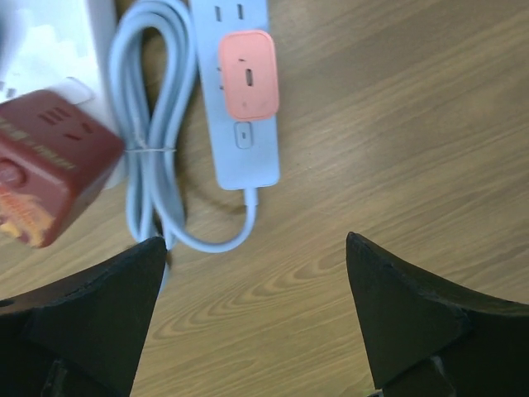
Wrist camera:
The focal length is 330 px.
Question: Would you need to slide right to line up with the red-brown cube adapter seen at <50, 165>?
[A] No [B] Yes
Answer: [A]

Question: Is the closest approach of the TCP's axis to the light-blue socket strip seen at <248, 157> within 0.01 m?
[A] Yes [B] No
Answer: [B]

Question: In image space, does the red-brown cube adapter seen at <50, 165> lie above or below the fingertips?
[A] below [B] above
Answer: [B]

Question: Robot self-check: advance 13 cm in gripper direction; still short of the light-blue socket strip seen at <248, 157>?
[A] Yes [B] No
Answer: [B]

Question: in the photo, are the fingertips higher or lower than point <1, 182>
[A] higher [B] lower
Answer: [B]

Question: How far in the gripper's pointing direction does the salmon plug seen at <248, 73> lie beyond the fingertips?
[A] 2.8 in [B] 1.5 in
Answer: [A]

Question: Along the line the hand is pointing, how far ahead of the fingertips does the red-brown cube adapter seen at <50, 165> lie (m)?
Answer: 0.027 m.

